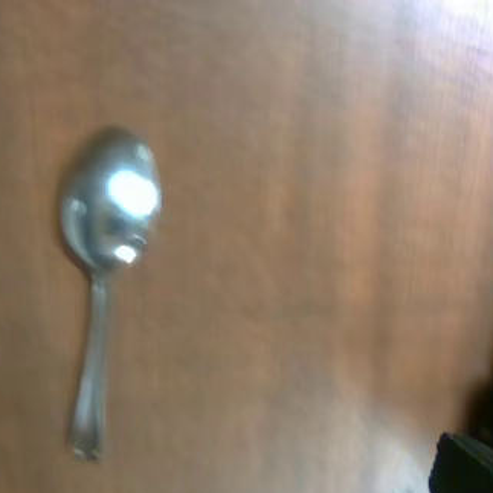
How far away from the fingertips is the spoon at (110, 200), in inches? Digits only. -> 6.5
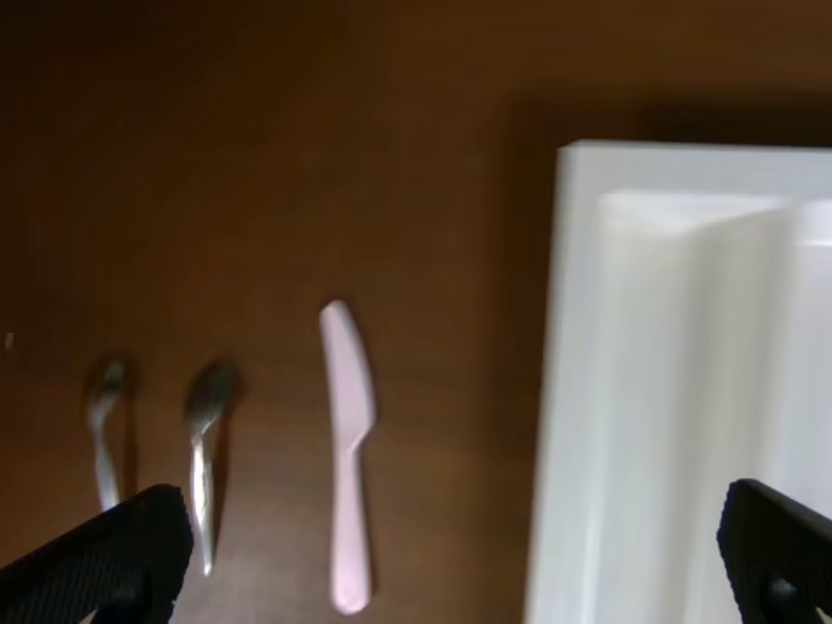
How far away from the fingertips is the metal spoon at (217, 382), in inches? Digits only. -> 11.1
